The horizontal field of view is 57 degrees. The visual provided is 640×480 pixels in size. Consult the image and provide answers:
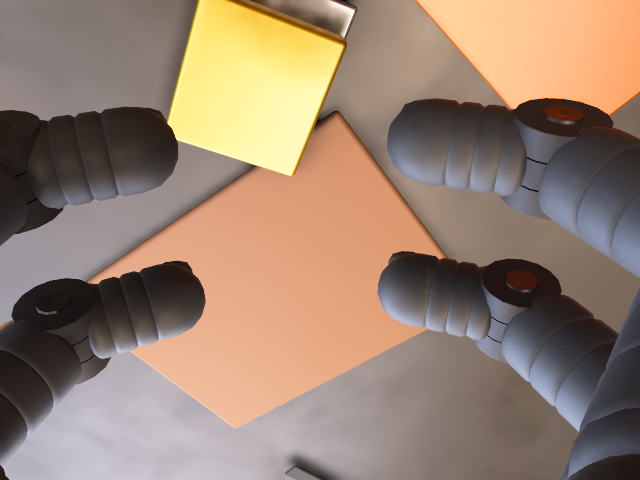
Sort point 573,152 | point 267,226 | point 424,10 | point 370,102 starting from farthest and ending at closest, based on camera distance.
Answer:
point 267,226
point 370,102
point 424,10
point 573,152

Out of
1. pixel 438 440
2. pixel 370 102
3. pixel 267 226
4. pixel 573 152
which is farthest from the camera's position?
pixel 438 440

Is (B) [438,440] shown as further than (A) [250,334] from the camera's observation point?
Yes

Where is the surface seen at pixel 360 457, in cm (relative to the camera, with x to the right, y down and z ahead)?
(2.4, 13.0, 34.7)

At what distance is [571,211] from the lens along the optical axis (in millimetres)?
92

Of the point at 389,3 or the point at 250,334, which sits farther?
the point at 250,334

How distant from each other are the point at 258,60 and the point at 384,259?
0.104 meters

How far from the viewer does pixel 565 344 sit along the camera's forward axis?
107 mm

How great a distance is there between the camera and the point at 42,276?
10.04 inches

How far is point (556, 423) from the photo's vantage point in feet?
1.112

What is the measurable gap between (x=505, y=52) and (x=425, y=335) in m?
0.145

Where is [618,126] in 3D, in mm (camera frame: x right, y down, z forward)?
(117, -45, 229)

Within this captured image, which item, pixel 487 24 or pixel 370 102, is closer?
pixel 487 24

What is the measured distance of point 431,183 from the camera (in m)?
0.108

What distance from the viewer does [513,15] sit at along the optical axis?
0.192 m

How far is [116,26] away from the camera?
0.643 feet

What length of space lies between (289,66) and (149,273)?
0.100m

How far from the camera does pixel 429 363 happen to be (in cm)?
30.3

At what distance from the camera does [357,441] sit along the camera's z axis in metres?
0.338

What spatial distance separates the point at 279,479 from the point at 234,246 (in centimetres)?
18.0

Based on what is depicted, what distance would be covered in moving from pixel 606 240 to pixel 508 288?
33 mm

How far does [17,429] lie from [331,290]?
0.173 m

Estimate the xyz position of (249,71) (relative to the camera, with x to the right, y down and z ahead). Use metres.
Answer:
(-0.024, -0.057, 0.196)
